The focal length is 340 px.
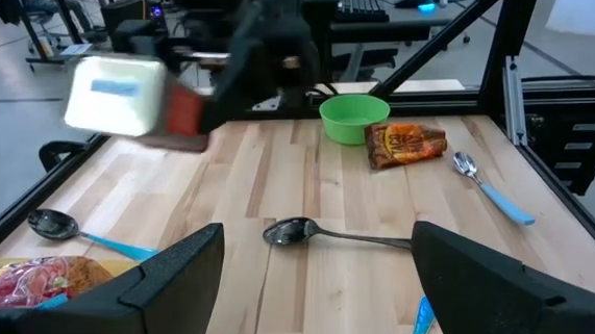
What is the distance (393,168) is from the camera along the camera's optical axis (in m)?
0.514

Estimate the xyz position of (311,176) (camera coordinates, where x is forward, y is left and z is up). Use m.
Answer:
(0.510, -0.019, -0.014)

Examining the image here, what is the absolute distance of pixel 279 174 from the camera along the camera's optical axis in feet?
1.705

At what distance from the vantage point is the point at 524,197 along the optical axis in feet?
1.452

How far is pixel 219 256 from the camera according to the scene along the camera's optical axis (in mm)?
99

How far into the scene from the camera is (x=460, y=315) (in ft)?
0.269

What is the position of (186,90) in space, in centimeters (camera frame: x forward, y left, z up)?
(22.2, 7.4, 5.1)

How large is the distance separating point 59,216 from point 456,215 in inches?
20.14

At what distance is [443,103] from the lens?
646 millimetres

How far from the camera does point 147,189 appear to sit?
50.5 cm

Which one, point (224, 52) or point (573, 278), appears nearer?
point (224, 52)

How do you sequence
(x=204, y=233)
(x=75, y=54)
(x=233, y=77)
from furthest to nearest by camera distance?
1. (x=75, y=54)
2. (x=233, y=77)
3. (x=204, y=233)

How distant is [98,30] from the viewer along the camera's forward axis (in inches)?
183.61

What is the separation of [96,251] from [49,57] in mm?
4956

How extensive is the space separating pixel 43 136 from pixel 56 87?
1240 millimetres

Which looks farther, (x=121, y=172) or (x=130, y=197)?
(x=121, y=172)

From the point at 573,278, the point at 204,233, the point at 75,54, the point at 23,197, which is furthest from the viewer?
the point at 75,54

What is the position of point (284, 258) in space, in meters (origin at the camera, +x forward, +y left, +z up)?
(0.381, 0.015, -0.105)

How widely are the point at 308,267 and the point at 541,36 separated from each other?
15.231ft

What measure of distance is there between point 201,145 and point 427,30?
0.975 m

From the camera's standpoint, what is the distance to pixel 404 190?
46.9 centimetres

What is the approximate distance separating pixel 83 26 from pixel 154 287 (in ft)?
19.345

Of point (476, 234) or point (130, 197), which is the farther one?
point (130, 197)
